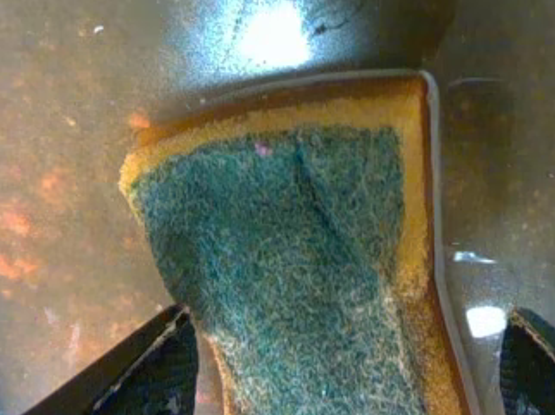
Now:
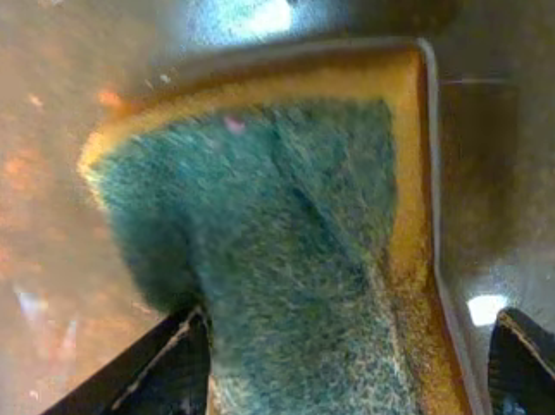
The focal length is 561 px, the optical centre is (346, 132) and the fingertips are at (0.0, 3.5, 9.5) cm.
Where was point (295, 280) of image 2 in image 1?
[314, 287]
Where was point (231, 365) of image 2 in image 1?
[253, 365]
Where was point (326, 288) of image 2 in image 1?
[340, 294]
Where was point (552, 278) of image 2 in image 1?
[545, 284]
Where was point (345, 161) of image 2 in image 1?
[360, 181]
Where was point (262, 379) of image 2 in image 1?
[284, 377]
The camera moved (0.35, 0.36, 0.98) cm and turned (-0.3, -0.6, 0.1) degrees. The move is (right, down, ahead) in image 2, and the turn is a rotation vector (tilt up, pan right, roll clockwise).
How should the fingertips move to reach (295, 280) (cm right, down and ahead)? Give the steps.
In image 1: (314, 287)
Lens distortion: small
With the camera's turn undone = (314, 287) rotated by (0.3, 0.6, -0.1) degrees = (320, 284)
Parallax in x = 320 - 295 = 25 px
Pixels from centre = 320 - 346 = -26 px
Depth = (focal length × move right - pixels from centre × move ahead) / parallax = (561 × 0.35 - (-26) × 0.98) / 25 = (196.35 - (-25.48)) / 25 = 221.83 / 25 = 8.9 cm
Right of the camera = (x - centre x) × depth / focal length = (295 - 346) × 8.9 / 561 = -0.8 cm
Down from the camera = (y - centre y) × depth / focal length = (280 - 132) × 8.9 / 561 = 2.3 cm
Offset = (right, down, depth) - fingertips = (-0.8, 2.3, 8.9) - (0.0, 3.5, 9.5) = (-0.8, -1.2, -0.6) cm
Between the fingers? maybe
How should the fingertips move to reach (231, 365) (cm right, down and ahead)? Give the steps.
In image 1: (253, 365)
Lens distortion: small
With the camera's turn undone = (253, 365) rotated by (0.3, 0.6, -0.1) degrees = (260, 361)
Parallax in x = 260 - 231 = 29 px
Pixels from centre = 260 - 346 = -86 px
Depth = (focal length × move right - pixels from centre × move ahead) / parallax = (561 × 0.35 - (-86) × 0.98) / 29 = (196.35 - (-84.28)) / 29 = 280.63 / 29 = 9.7 cm
Right of the camera = (x - centre x) × depth / focal length = (231 - 346) × 9.7 / 561 = -2.0 cm
Down from the camera = (y - centre y) × depth / focal length = (365 - 132) × 9.7 / 561 = 4.0 cm
Offset = (right, down, depth) - fingertips = (-2.0, 4.0, 9.7) - (0.0, 3.5, 9.5) = (-2.0, 0.5, 0.2) cm
Between the fingers? yes
